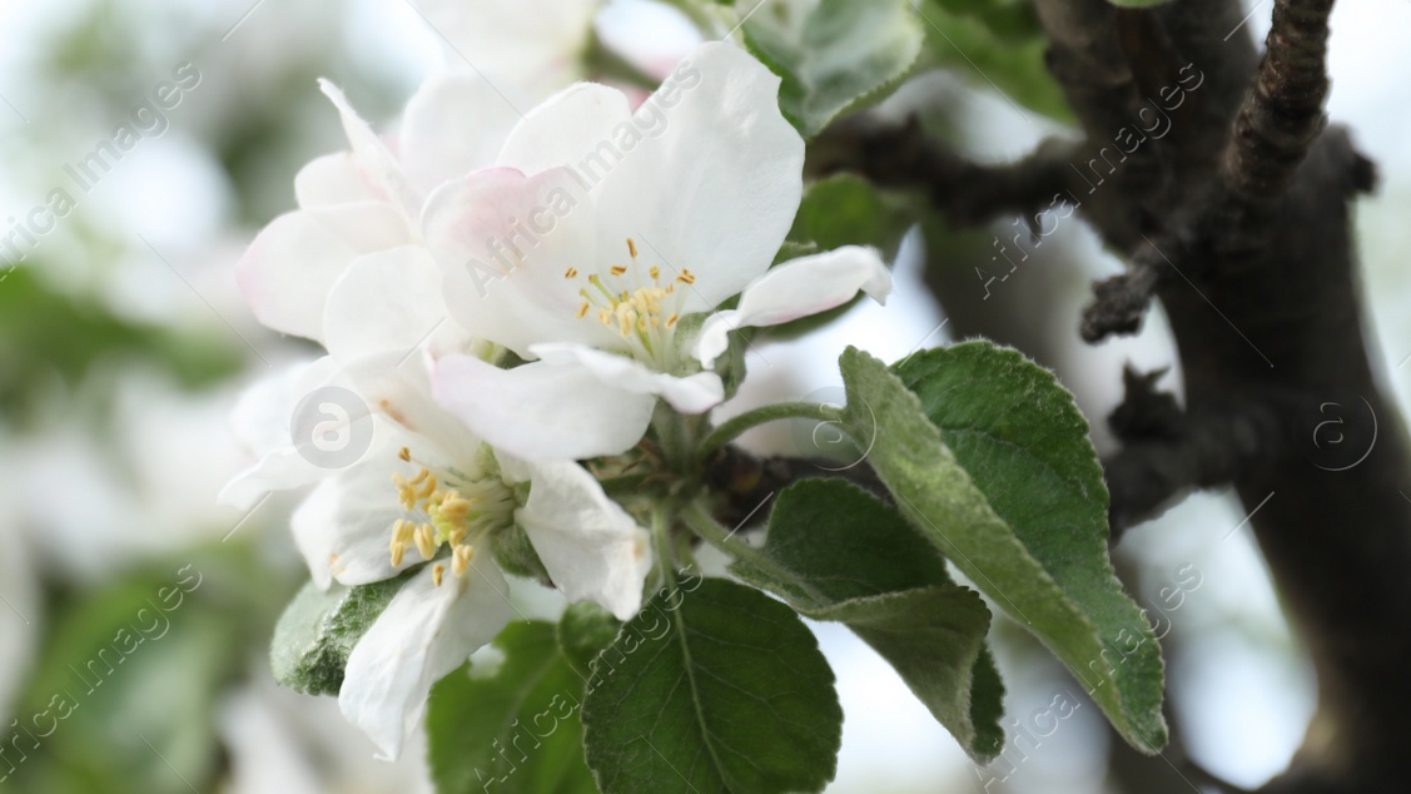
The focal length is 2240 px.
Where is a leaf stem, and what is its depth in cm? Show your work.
Pixel: (759, 418)
Opposite edges: (696, 448), (836, 406)
Size in pixels = √((836 - 696)² + (448 - 406)²) = 146 px
Real size ≈ 1.2 cm
Distance = focal length · real size / size in pixels = 2240 · 1.2 / 146 = 18.4 cm
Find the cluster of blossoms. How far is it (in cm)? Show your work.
Pixel: (520, 345)
Opposite edges: (339, 699), (743, 50)
Size in pixels = √((743 - 339)² + (699 - 50)²) = 764 px
Real size ≈ 6.3 cm
Distance = focal length · real size / size in pixels = 2240 · 6.3 / 764 = 18.5 cm
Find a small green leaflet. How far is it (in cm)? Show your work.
Pixel: (1013, 506)
Opposite edges: (913, 358), (1164, 743)
Size in pixels = √((1164 - 913)² + (743 - 358)²) = 460 px
Real size ≈ 3.4 cm
Distance = focal length · real size / size in pixels = 2240 · 3.4 / 460 = 16.6 cm
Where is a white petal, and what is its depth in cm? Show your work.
Pixel: (709, 174)
Opposite edges: (692, 304), (730, 44)
Size in pixels = √((730 - 692)² + (304 - 44)²) = 263 px
Real size ≈ 2.2 cm
Distance = focal length · real size / size in pixels = 2240 · 2.2 / 263 = 18.7 cm
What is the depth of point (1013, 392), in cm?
17.4
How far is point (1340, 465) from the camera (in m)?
0.246
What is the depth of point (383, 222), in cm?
19.6
